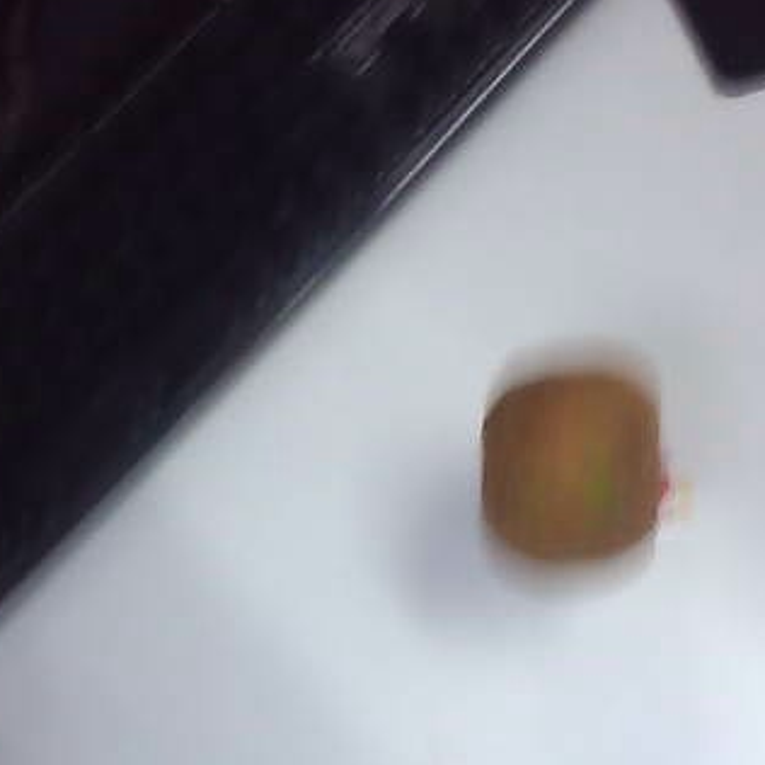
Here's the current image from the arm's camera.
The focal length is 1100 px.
From this photo, how wide is the brown fuzzy kiwi? A rough figure will do.
2 inches

Where along the depth axis is the brown fuzzy kiwi, counting from the camera? A rough figure will do.
12 inches

